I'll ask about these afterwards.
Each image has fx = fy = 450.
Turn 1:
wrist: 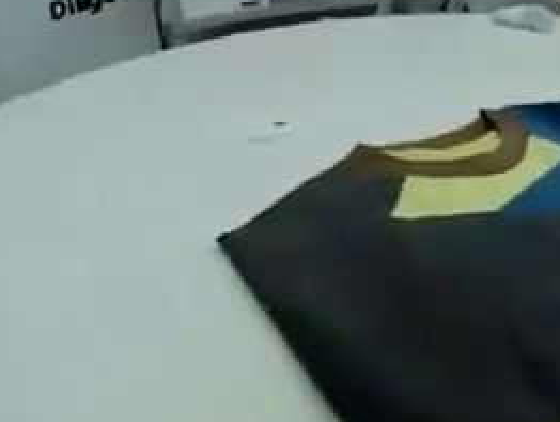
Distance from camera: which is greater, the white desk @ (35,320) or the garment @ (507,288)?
white desk
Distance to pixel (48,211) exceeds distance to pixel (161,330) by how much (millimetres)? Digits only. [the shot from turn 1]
119
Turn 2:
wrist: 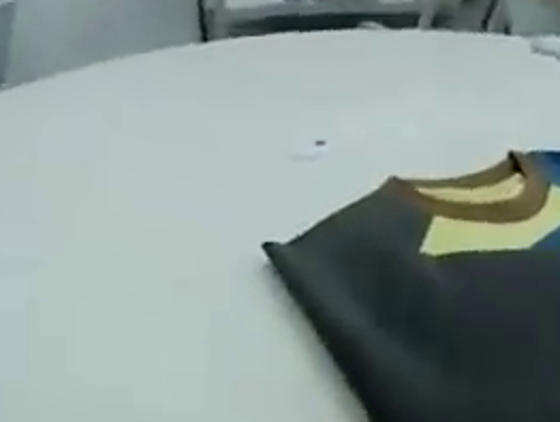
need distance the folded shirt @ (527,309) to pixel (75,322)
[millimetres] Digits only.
232
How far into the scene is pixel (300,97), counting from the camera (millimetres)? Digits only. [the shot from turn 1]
433
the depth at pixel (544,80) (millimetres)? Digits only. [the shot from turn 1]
457
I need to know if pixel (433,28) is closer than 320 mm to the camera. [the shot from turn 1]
No
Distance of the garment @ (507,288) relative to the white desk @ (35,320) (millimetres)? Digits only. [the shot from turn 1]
220
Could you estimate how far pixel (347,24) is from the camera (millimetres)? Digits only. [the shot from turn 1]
880
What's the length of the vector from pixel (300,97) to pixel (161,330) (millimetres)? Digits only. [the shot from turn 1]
305
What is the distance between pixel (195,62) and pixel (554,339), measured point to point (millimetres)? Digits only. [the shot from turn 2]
670
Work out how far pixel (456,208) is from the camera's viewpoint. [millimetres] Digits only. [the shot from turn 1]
223
